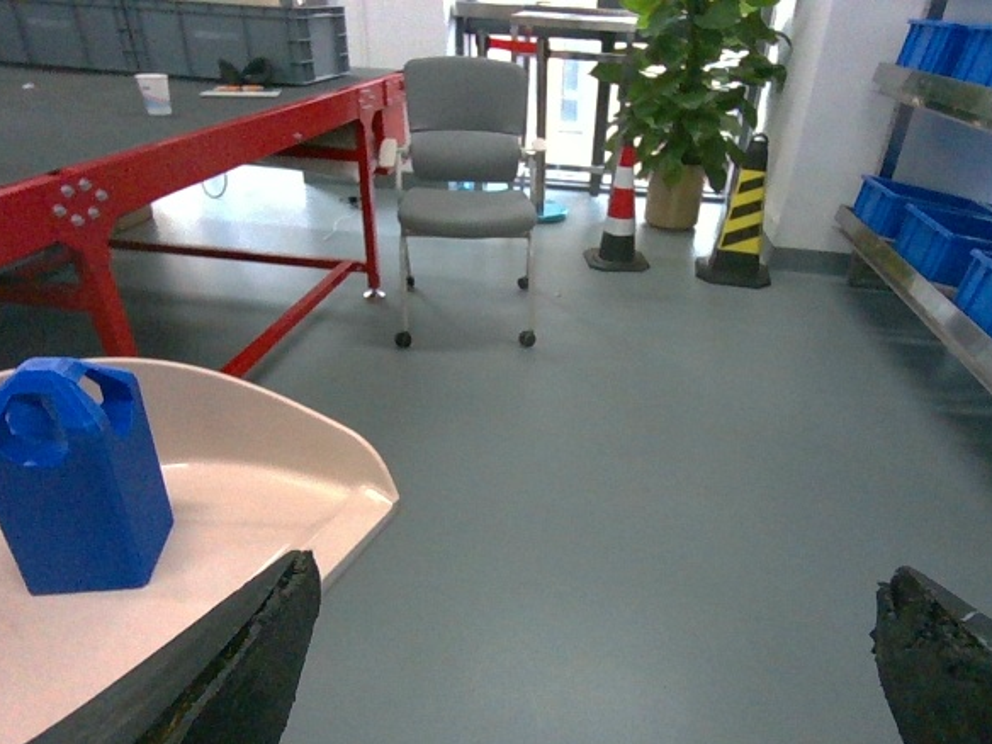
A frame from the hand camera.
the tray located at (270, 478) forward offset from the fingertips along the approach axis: 19.8 centimeters
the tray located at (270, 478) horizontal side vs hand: Left
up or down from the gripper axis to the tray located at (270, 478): Down
